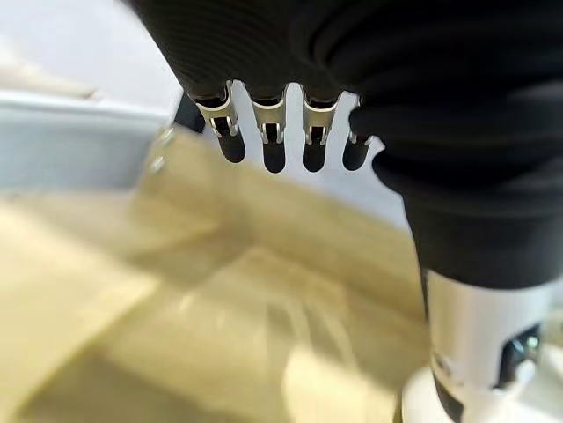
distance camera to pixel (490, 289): 7.2cm
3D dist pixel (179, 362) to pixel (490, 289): 16.2cm
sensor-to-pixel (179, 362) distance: 16.4cm
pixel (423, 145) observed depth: 6.1cm
